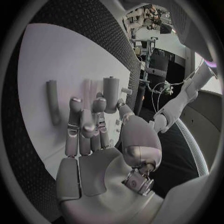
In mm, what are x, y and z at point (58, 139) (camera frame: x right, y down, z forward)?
(-97, 41, 88)

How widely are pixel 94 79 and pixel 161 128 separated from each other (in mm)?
409

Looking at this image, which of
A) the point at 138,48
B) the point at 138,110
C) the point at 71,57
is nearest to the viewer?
the point at 71,57

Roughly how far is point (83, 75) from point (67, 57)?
0.136 feet

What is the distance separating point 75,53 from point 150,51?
4.010ft

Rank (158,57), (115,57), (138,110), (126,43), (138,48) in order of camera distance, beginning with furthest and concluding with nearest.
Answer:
1. (138,110)
2. (138,48)
3. (158,57)
4. (126,43)
5. (115,57)

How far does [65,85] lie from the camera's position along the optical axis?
0.267 ft

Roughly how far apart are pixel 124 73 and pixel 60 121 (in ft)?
0.89

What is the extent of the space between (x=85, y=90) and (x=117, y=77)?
13.8 centimetres

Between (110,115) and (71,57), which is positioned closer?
(71,57)

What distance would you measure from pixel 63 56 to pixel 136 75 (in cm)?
51.8

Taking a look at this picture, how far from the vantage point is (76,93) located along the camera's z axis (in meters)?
0.10

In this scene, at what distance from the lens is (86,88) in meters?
0.12

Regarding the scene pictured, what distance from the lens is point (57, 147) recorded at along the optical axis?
8.7 cm

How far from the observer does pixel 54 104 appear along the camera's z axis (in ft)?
0.20

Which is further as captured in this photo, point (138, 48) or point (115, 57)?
point (138, 48)

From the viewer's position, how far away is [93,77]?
0.13 meters

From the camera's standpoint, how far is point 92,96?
0.458 feet

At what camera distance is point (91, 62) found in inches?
4.31

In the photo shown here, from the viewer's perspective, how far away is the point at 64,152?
0.10 metres

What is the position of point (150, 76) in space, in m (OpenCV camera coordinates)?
(0.709, -0.496, 0.897)

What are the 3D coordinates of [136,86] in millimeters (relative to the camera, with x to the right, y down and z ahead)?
(252, -194, 556)

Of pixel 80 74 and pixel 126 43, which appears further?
pixel 126 43
